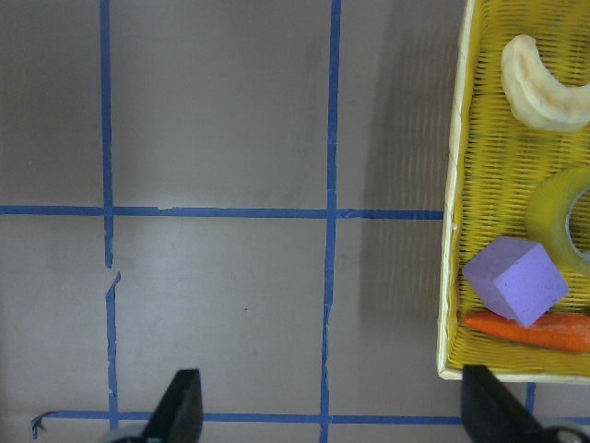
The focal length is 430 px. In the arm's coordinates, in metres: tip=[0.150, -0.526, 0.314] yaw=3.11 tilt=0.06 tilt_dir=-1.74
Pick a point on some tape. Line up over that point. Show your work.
Tape: pixel (554, 200)
Going straight down, the gripper lands at: (308, 262)
Offset right in the image ~ 0.243 m
Offset up in the image ~ 0.063 m
Image right, in the arm's axes = (cos(yaw), sin(yaw)) = (cos(3.11), sin(3.11)) = (-1.000, 0.032)
Image up, in the arm's axes = (-sin(yaw), cos(yaw)) = (-0.032, -1.000)
Move = offset right * image right + offset up * image up = 0.243 * (-1.000, 0.032) + 0.063 * (-0.032, -1.000) = (-0.245, -0.055) m
Target = tip + move = (0.150, -0.526) + (-0.245, -0.055) = (-0.095, -0.581) m
Distance to move = sqrt((-0.245)**2 + (-0.055)**2) = 0.251 m
Lined up to begin with (within 0.02 m)? 0.251 >= 0.02, so no
